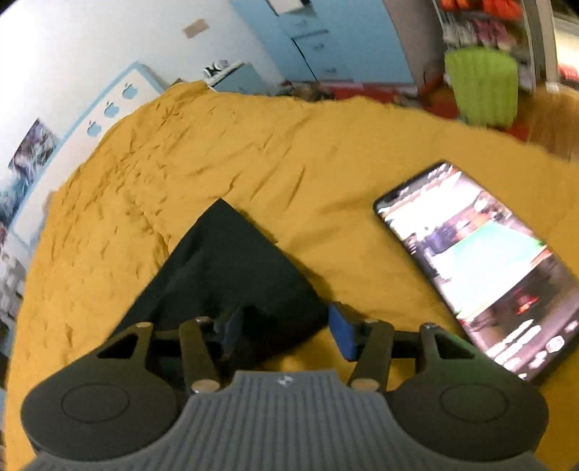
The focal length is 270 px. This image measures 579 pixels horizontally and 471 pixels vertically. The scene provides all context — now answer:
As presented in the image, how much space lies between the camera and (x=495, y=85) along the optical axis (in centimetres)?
63.6

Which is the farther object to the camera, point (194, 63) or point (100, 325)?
point (194, 63)

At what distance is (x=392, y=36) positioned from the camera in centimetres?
94.6

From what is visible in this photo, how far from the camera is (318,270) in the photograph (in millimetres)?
178

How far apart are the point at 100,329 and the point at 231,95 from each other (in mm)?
733

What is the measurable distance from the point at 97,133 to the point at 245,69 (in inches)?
42.16

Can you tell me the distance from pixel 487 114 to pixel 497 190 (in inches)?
39.06

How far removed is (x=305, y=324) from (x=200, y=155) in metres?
0.412

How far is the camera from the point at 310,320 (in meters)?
0.143

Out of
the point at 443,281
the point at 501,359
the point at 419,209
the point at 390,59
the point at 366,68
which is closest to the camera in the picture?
the point at 501,359

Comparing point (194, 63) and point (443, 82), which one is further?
point (194, 63)

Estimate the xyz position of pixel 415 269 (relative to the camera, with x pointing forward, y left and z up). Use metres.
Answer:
(0.144, -0.073, -0.013)

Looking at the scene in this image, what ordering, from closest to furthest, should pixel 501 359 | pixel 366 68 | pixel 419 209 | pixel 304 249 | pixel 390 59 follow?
1. pixel 501 359
2. pixel 419 209
3. pixel 304 249
4. pixel 390 59
5. pixel 366 68

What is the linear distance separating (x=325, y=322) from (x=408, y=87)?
152.3cm

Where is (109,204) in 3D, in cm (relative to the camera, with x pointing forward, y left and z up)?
(71.6, 55.5, 13.1)

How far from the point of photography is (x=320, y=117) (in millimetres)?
308

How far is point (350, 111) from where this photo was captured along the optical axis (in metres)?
0.285

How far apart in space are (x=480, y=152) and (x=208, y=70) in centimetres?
185.1

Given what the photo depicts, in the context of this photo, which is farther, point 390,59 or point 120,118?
point 120,118

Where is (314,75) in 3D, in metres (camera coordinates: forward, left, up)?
(1.698, -0.198, 1.238)

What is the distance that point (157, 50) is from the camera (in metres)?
1.376

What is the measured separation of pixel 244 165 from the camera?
1.088 feet

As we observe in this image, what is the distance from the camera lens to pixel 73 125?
4.240 feet
